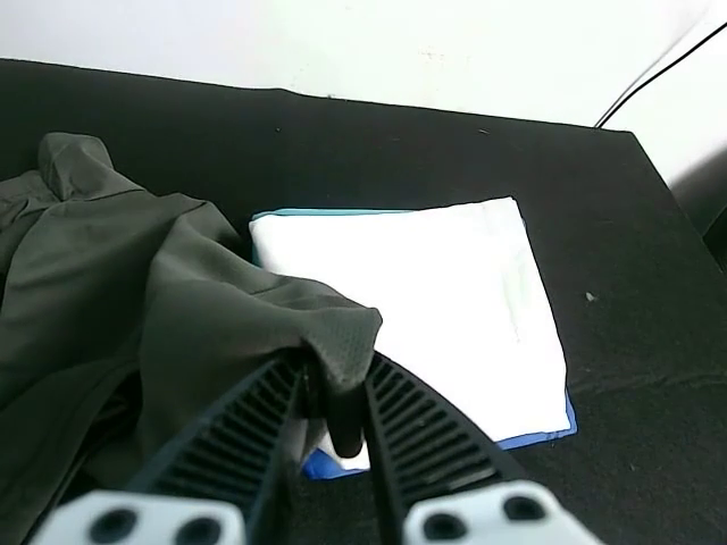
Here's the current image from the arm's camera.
1. Depth to the surface at x=616, y=393, please. (Unit: inches)
~14.7 inches
2. Work out whether the surface at x=640, y=125 or the surface at x=293, y=241 is the more distant one.
the surface at x=640, y=125
3. Determine the additional camera distance of the surface at x=481, y=80 over the surface at x=528, y=377. (Unit: inches)
~8.7 inches
4. Along the viewing direction, how far away is the surface at x=653, y=137? (Unit: inches)
~22.5 inches
5. how far the surface at x=293, y=241 from the surface at x=481, y=80
(Unit: inches)
~12.6 inches
